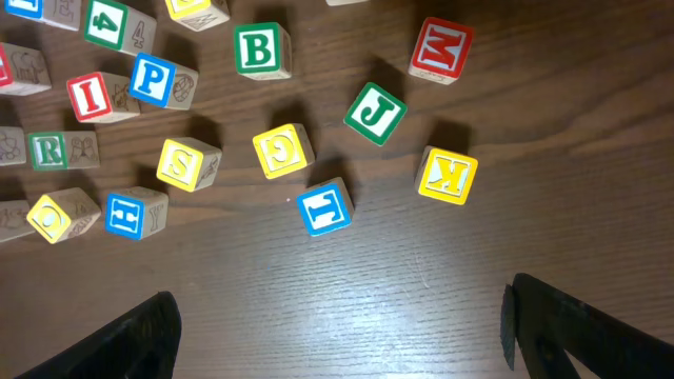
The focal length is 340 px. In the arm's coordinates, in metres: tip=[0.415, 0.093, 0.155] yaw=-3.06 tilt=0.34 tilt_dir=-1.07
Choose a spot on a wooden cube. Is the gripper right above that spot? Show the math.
Wooden cube: at (24, 75)
Spot straight below the gripper: (366, 209)
Gap right in the image ≈ -0.256 m
Gap up in the image ≈ 0.100 m
Image right, in the arm's axes = (cos(yaw), sin(yaw)) = (cos(-3.06), sin(-3.06)) = (-0.997, -0.082)
Image up, in the arm's axes = (-sin(yaw), cos(yaw)) = (0.082, -0.997)
Move = gap right × image right + gap up × image up = -0.256 × (-0.997, -0.082) + 0.100 × (0.082, -0.997) = (0.263, -0.079) m
Goal = tip + move = (0.415, 0.093) + (0.263, -0.079) = (0.678, 0.014) m
Length of the move = √(0.263² + (-0.079)²) = 0.275 m
Lined up (within 0.02 m)? 0.275 ≥ 0.02, so no
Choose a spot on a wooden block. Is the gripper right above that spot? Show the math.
Wooden block: at (64, 214)
Spot straight below the gripper: (366, 209)
Gap right in the image ≈ -0.228 m
Gap up in the image ≈ -0.004 m
Image right, in the arm's axes = (cos(yaw), sin(yaw)) = (cos(-3.06), sin(-3.06)) = (-0.997, -0.082)
Image up, in the arm's axes = (-sin(yaw), cos(yaw)) = (0.082, -0.997)
Move = gap right × image right + gap up × image up = -0.228 × (-0.997, -0.082) + (-0.004) × (0.082, -0.997) = (0.227, 0.023) m
Goal = tip + move = (0.415, 0.093) + (0.227, 0.023) = (0.642, 0.116) m
Length of the move = √(0.227² + 0.023²) = 0.228 m
Lined up (within 0.02 m)? 0.228 ≥ 0.02, so no
